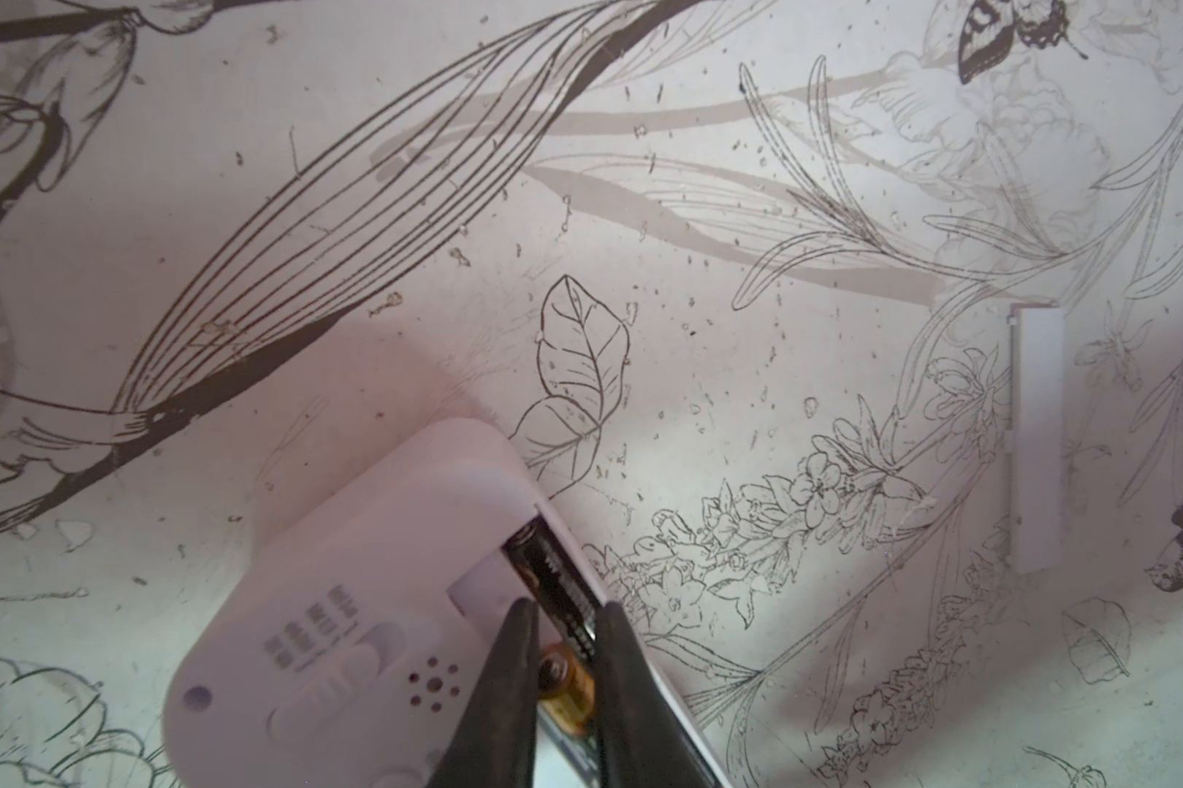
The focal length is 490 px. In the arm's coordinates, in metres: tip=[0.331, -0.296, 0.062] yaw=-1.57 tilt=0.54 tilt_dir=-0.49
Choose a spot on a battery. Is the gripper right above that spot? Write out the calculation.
Battery: at (563, 677)
Spot straight below the gripper: (571, 629)
Offset right in the image ≈ -0.002 m
Offset up in the image ≈ -0.010 m
Image right, in the arm's axes = (cos(yaw), sin(yaw)) = (cos(-1.57), sin(-1.57)) = (0.001, -1.000)
Image up, in the arm's axes = (-sin(yaw), cos(yaw)) = (1.000, 0.001)
Move = offset right × image right + offset up × image up = -0.002 × (0.001, -1.000) + (-0.010) × (1.000, 0.001) = (-0.010, 0.002) m
New position = tip + move = (0.331, -0.296) + (-0.010, 0.002) = (0.321, -0.294) m
Length of the move = √((-0.010)² + 0.002²) = 0.010 m
Lined up (within 0.02 m)? 0.010 < 0.02, so yes
